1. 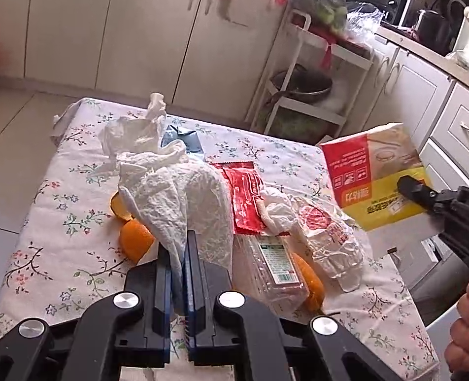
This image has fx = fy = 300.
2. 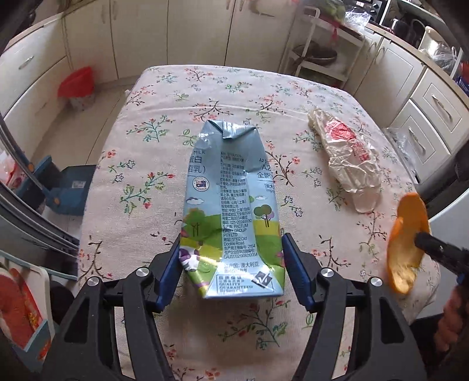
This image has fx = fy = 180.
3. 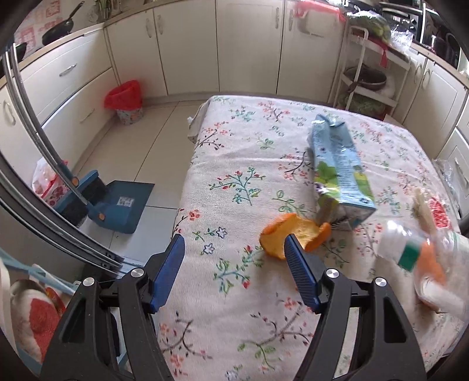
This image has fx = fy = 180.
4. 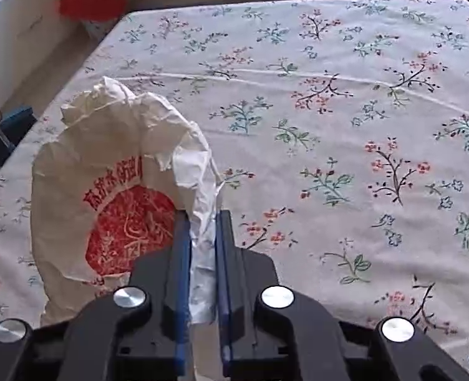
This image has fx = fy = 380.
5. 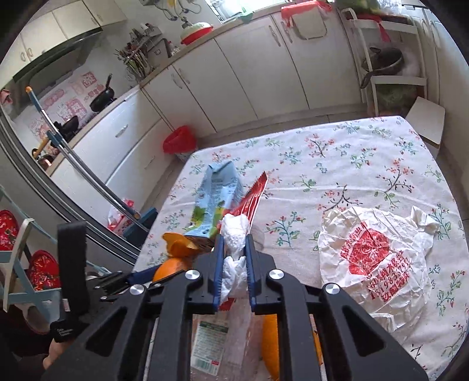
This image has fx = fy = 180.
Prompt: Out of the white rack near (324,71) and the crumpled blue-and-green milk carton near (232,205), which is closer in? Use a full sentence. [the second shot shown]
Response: In the depth comparison of the white rack near (324,71) and the crumpled blue-and-green milk carton near (232,205), the closer one is the crumpled blue-and-green milk carton.

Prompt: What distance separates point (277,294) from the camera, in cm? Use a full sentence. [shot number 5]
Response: From where the picture was taken, point (277,294) is about 6.9 centimetres away.

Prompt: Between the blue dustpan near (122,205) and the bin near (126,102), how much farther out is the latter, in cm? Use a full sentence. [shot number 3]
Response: The extra depth of the bin near (126,102) over the blue dustpan near (122,205) is 28.1 centimetres.

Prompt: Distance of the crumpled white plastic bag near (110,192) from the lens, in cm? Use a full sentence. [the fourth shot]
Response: Looking through the camera, the crumpled white plastic bag near (110,192) is about 13.4 centimetres away.

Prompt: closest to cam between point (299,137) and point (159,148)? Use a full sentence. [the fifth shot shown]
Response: When point (299,137) and point (159,148) are compared by distance to the camera, the closer is point (299,137).

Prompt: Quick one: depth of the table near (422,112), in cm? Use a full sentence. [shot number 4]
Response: Along the camera's viewing axis, the table near (422,112) is 28.9 centimetres out.

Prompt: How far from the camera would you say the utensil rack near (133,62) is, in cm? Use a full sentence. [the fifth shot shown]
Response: The camera depth at the utensil rack near (133,62) is 124.0 centimetres.

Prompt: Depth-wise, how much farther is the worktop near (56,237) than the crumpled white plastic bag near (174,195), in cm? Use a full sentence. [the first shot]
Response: Relative to the crumpled white plastic bag near (174,195), the worktop near (56,237) is further back by 13.1 centimetres.

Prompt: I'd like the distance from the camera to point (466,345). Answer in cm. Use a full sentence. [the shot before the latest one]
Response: The depth of point (466,345) is 17.7 centimetres.

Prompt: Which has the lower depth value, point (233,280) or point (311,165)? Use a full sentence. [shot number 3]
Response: From the camera's viewpoint, the closer of point (233,280) and point (311,165) is point (233,280).

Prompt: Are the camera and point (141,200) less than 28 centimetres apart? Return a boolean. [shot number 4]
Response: true

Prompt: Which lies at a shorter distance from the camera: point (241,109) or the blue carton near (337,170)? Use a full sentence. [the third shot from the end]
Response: Comparing how far point (241,109) and the blue carton near (337,170) are from the camera, the nearer is the blue carton near (337,170).

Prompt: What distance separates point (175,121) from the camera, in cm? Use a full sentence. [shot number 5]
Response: The estimated depth of point (175,121) from the camera is 136.5 centimetres.

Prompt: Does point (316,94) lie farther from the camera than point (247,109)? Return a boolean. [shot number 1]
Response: false

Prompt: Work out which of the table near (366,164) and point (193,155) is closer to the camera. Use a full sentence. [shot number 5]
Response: Comparing the table near (366,164) with point (193,155), the nearer to the camera is the table near (366,164).

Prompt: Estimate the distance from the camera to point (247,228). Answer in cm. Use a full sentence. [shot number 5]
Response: Seen from the camera, point (247,228) lies at a depth of 13.0 centimetres.

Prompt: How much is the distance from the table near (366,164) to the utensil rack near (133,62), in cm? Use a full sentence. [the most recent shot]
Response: The actual distance between the table near (366,164) and the utensil rack near (133,62) is close to 207.0 centimetres.

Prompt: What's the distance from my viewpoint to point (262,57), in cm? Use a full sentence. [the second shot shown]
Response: The picture puts point (262,57) at a depth of 92.2 centimetres.

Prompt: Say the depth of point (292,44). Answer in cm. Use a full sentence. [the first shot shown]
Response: The range from the camera to point (292,44) is 110.8 centimetres.

